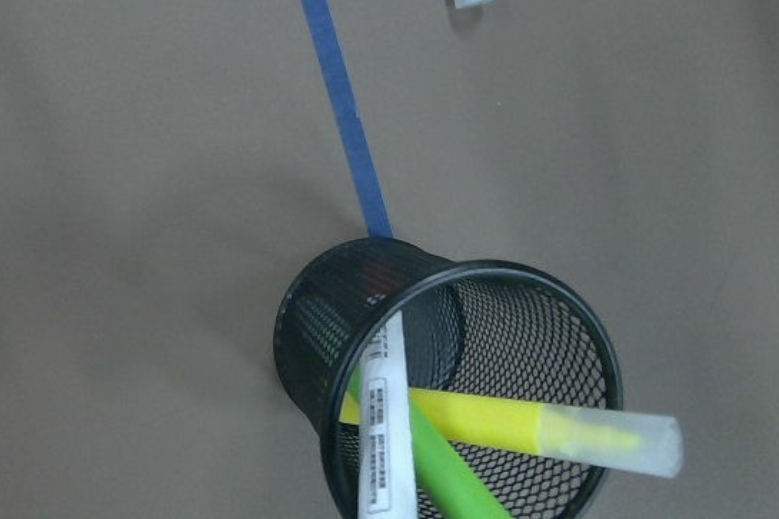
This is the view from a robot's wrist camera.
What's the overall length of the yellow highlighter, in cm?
7.3

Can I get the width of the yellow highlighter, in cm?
1.5

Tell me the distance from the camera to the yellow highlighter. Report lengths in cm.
17.7

